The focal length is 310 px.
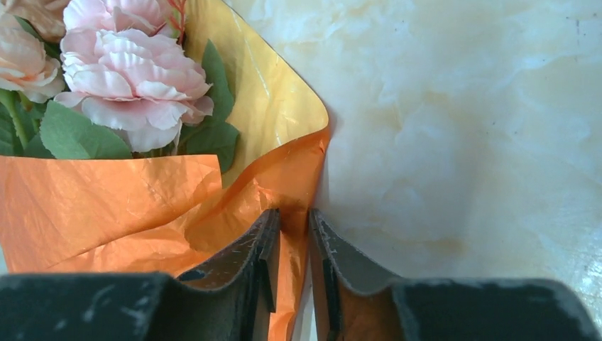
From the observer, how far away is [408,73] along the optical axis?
0.418 ft

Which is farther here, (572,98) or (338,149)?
(338,149)

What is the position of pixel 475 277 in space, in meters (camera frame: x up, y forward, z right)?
(-0.039, 0.114, 0.066)

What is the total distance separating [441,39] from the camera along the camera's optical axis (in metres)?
0.121

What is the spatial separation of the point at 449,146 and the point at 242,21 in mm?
132

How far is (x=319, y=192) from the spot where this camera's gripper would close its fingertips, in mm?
17

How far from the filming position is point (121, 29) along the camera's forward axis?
17.1 cm

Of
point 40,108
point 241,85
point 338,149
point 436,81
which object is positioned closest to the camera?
point 436,81

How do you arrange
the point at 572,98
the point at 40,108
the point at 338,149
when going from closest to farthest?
the point at 572,98, the point at 338,149, the point at 40,108

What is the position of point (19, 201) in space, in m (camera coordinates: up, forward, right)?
(-0.016, 0.173, -0.160)

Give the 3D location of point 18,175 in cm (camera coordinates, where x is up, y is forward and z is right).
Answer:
(-0.2, 16.4, -15.4)

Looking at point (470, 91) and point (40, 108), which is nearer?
point (470, 91)

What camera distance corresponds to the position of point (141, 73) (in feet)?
0.469

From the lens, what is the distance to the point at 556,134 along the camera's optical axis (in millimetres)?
102

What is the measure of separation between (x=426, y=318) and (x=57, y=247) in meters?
0.202

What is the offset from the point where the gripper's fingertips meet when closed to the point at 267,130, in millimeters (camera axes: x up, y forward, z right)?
(43, 14, -14)

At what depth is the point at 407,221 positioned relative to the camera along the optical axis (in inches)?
5.02

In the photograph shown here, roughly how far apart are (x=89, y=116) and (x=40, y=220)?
75mm

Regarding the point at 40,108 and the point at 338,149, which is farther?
the point at 40,108

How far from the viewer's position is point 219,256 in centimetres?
8.9

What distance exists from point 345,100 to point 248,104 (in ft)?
0.191

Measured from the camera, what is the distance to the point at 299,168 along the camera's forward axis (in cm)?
14.7

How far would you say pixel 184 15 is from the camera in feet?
0.650

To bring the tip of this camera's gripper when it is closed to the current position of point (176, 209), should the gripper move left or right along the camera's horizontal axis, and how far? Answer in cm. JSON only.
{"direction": "left", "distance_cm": 5.6}

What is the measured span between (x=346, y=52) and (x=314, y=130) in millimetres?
39

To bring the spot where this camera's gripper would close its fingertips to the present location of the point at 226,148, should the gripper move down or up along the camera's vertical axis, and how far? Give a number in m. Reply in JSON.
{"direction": "up", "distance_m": 0.034}

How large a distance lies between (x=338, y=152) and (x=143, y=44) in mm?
109
